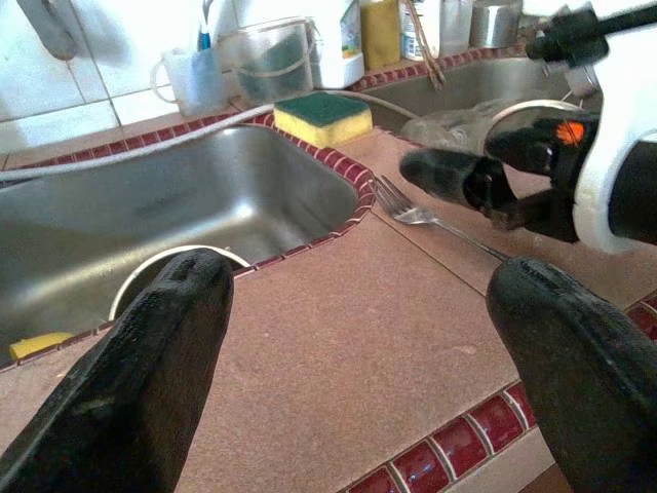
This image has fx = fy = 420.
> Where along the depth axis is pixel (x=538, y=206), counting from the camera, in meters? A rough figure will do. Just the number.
0.20
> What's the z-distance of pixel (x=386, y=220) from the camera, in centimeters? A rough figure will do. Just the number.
29
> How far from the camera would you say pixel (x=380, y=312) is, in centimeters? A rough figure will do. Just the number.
22
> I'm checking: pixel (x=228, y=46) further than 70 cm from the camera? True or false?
false
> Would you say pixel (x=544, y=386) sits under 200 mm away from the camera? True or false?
true
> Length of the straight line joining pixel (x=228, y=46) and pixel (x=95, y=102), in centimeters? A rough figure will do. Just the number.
19
